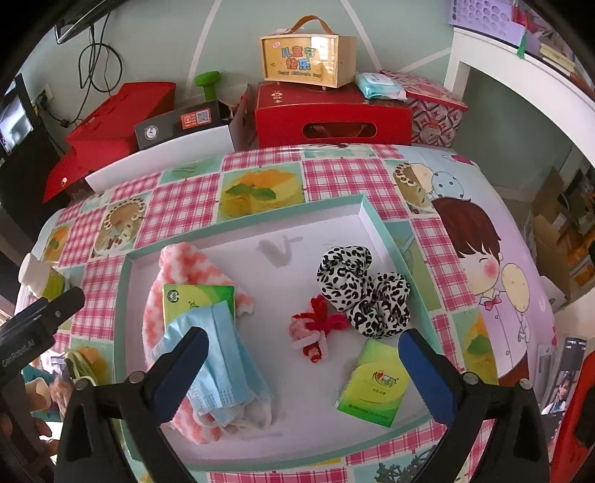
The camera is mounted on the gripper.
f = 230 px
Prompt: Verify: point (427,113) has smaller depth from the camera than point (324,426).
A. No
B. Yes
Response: A

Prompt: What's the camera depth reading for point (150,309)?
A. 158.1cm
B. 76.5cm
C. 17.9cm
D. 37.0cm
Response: C

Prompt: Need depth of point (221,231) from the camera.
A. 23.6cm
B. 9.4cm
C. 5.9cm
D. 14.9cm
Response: A

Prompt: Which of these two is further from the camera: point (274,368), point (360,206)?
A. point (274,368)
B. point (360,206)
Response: B

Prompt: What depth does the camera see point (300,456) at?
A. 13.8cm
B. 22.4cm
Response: A

